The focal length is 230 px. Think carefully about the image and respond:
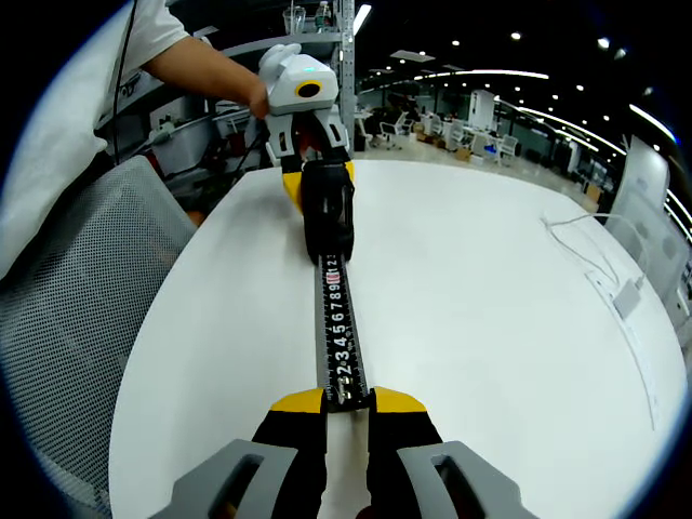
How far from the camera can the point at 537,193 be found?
0.478 meters

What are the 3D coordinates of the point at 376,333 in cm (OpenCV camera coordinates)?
(2.0, 4.1, 15.5)

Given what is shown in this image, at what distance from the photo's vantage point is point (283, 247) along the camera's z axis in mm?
228

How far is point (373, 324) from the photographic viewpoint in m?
0.161

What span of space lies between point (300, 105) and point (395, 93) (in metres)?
5.068

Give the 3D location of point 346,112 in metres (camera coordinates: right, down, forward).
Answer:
(-0.007, -0.645, 0.744)

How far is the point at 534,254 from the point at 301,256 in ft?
0.988

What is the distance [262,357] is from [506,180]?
71.8 centimetres

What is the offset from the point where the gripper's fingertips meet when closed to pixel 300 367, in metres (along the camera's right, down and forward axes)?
(-0.035, -0.004, 0.010)

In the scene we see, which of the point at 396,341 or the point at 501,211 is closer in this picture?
the point at 396,341

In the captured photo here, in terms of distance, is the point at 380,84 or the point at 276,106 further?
the point at 380,84

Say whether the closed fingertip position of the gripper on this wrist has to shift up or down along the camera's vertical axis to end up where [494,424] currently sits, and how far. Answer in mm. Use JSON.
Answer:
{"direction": "down", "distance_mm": 33}

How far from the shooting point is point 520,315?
0.164m

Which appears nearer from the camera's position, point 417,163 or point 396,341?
point 396,341

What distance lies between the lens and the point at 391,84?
11.517 ft

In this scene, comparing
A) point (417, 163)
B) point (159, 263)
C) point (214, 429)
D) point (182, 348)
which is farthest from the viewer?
point (417, 163)

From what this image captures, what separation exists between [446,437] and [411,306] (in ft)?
0.333

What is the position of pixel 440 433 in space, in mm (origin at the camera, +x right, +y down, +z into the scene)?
(53, 91, 102)

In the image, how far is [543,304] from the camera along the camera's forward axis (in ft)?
0.565

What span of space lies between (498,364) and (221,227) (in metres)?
0.332

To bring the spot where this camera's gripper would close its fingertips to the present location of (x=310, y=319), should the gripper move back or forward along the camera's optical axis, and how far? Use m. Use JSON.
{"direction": "forward", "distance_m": 0.038}

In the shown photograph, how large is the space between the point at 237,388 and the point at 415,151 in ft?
12.308

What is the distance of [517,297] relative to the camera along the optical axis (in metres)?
0.180

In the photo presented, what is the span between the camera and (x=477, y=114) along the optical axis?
3168mm

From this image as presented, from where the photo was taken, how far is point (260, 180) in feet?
1.311

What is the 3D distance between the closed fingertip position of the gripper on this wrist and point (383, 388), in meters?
0.030

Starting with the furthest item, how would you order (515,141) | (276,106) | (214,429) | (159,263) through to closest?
(515,141) → (159,263) → (276,106) → (214,429)
